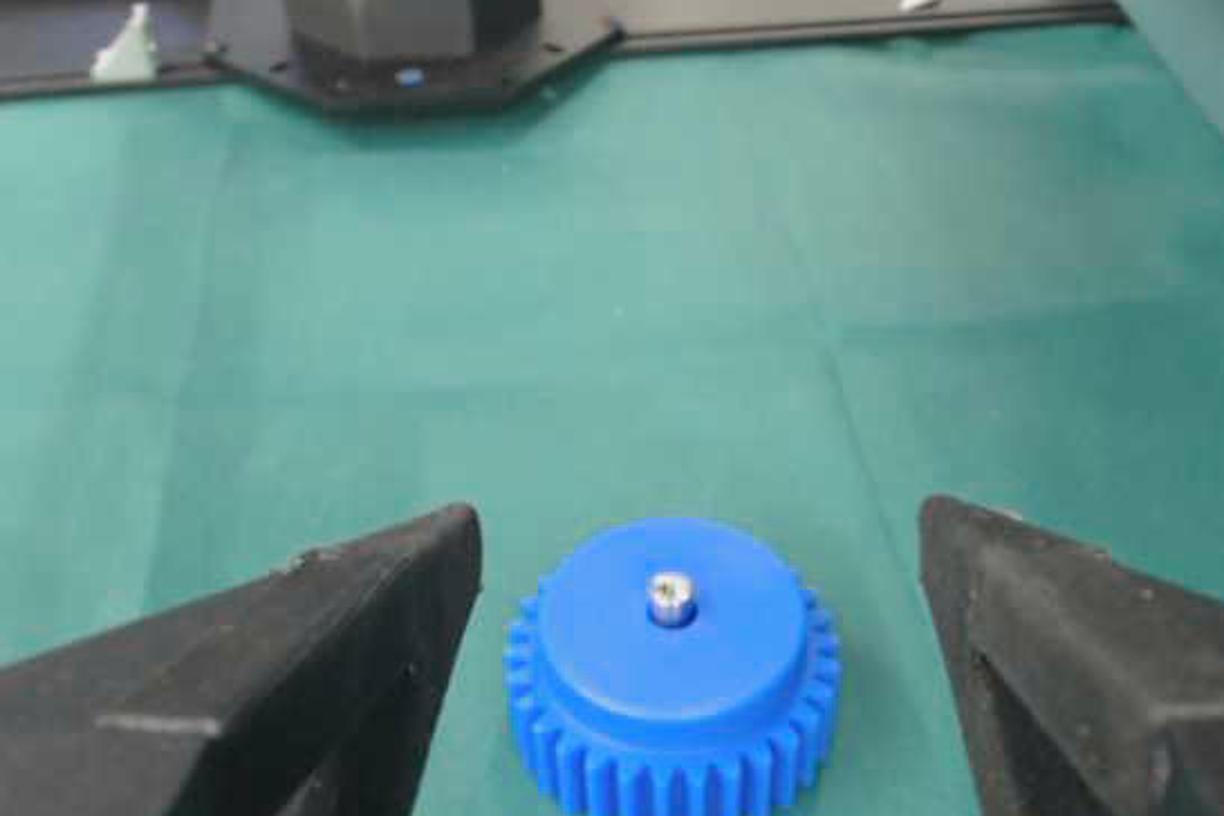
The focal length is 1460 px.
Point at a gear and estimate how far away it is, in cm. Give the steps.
Position in the image: (675, 660)
Edges: (507, 682), (839, 682)
Span in the image = 839 - 507 = 332 px
Actual span ≈ 8.9 cm
Depth = focal length · actual span / span in the image = 1460 · 8.9 / 332 = 39.1 cm
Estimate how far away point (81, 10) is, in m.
0.769
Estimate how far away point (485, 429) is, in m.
0.510
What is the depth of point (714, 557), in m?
0.405
